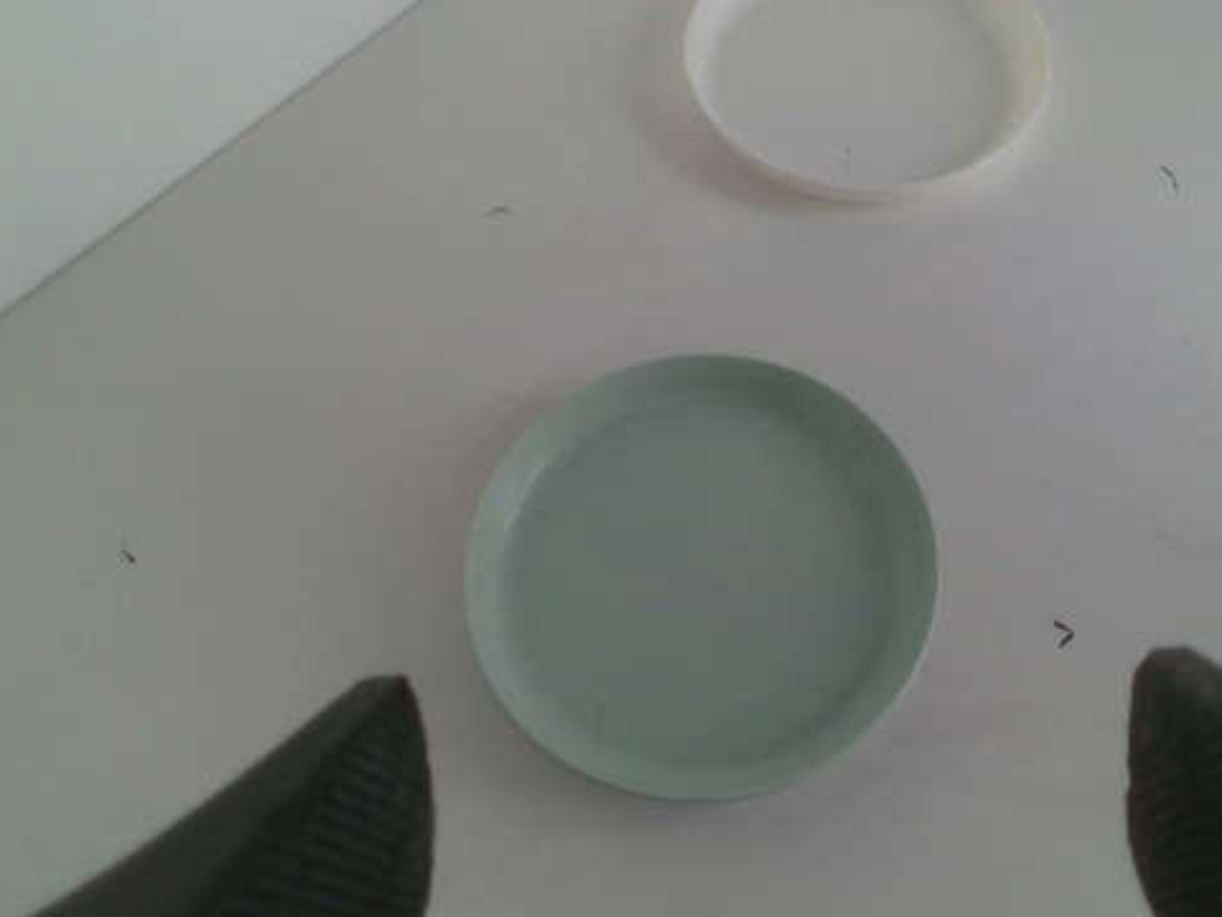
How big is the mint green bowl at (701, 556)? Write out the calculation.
Physical size ≈ 19.0 cm
Edge pixels: (467, 578), (935, 578)
Size in the image = 935 − 467 = 468 px
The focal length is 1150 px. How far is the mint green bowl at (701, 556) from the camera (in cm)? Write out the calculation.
Depth = focal length × physical size / size in the image = 1150 × 19.0 / 468 = 46.7 cm
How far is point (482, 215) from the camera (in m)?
0.594
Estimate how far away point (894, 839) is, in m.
0.428
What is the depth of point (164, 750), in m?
0.451
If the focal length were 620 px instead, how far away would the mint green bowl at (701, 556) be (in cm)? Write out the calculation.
Depth = focal length × physical size / size in the image = 620 × 19.0 / 468 = 25.2 cm
